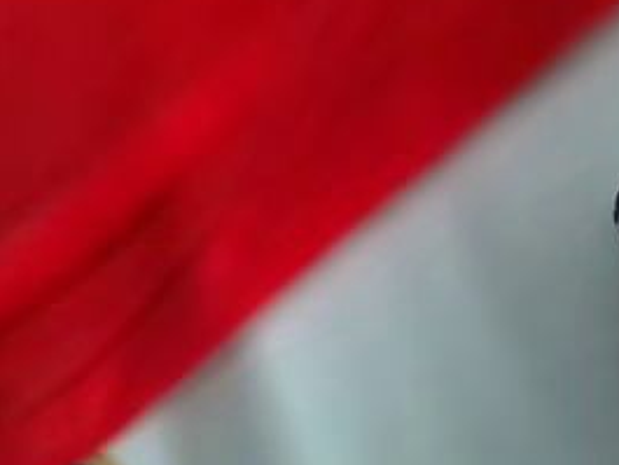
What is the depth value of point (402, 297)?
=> approximately 12.2 centimetres
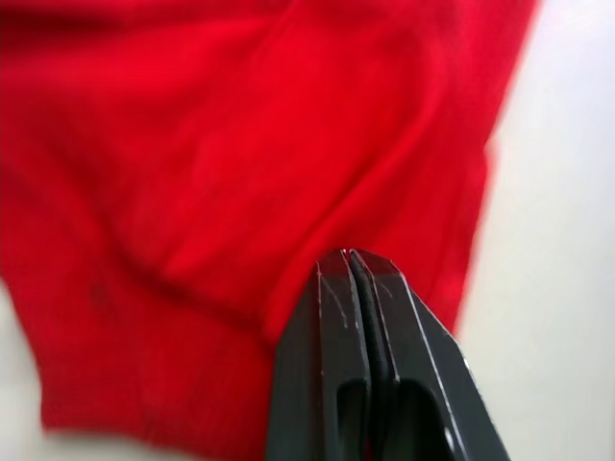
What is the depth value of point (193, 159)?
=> approximately 10.6 centimetres
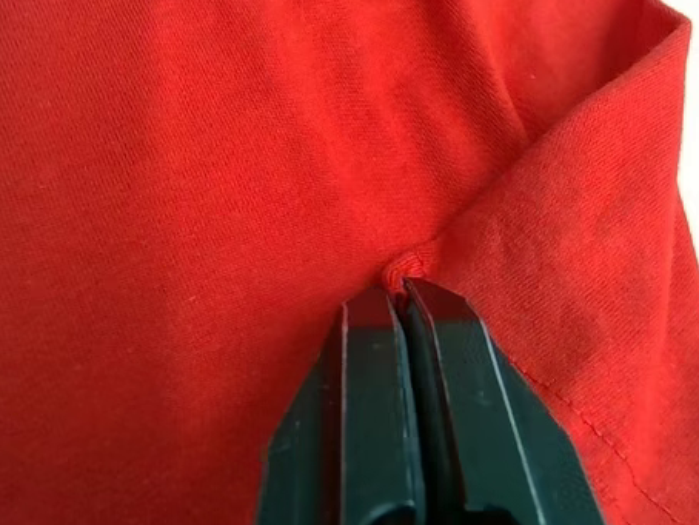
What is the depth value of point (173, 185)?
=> approximately 9.7 centimetres
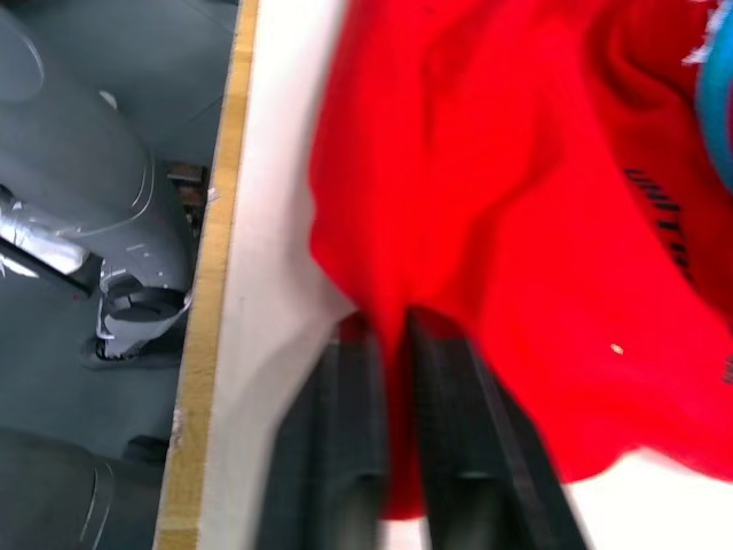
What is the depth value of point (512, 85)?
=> approximately 14.7 centimetres
